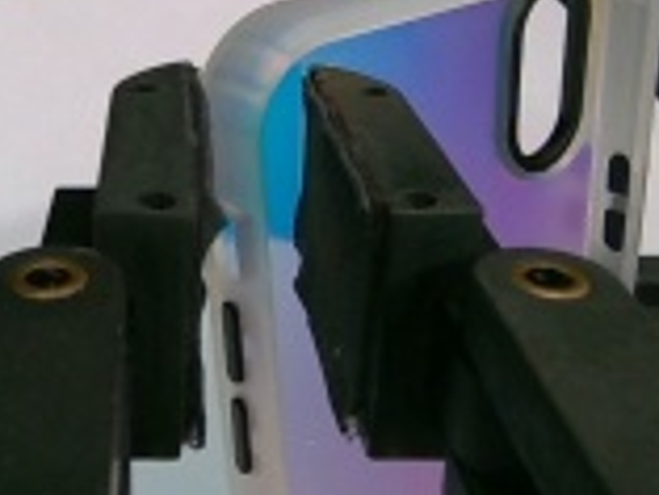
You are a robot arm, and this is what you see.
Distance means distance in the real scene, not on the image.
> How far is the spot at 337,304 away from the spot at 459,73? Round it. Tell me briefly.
Around 5cm.
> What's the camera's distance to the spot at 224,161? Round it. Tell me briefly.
Close to 9cm.
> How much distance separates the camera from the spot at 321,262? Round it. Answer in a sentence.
It's roughly 10cm from the lens.
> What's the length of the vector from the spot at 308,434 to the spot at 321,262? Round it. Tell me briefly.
approx 4cm
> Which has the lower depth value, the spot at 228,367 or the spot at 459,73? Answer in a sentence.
It looks like the spot at 228,367 is nearer.
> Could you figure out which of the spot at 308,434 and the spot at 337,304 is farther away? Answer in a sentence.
It's the spot at 308,434.
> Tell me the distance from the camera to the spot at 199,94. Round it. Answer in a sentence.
That's 10cm.
